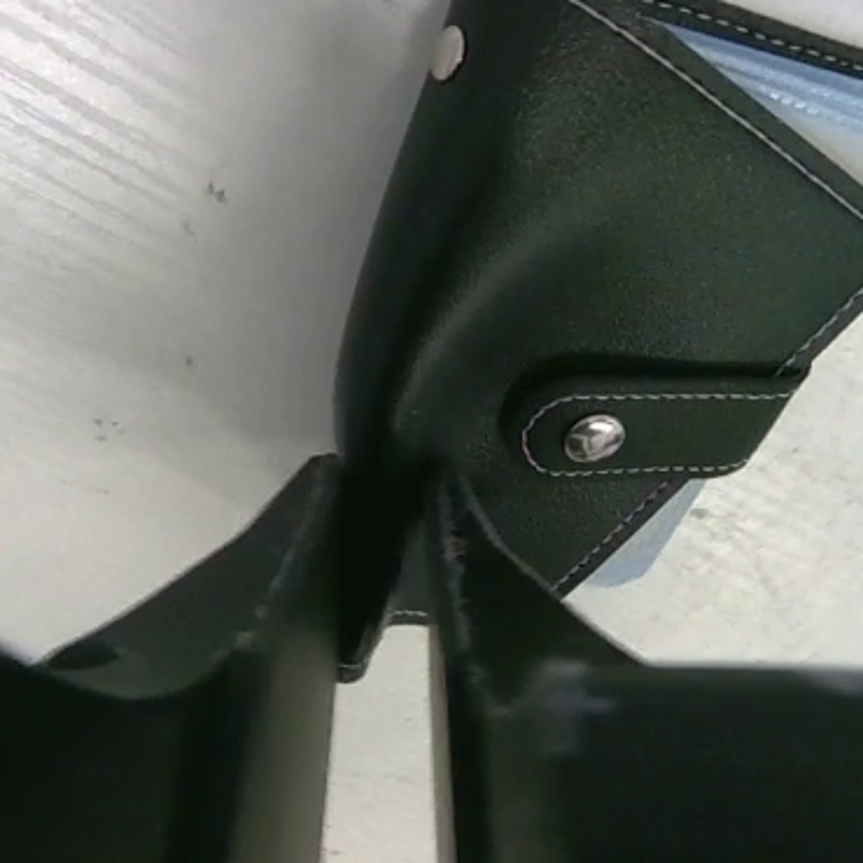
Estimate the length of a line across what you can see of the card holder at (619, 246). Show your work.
True size: about 7.1 cm
Edge pixels: (383, 209), (816, 356)
Size in the image = sqrt((816 - 383)^2 + (356 - 209)^2) = 457 px
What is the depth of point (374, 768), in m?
0.21
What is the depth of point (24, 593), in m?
0.17
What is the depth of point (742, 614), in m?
0.20
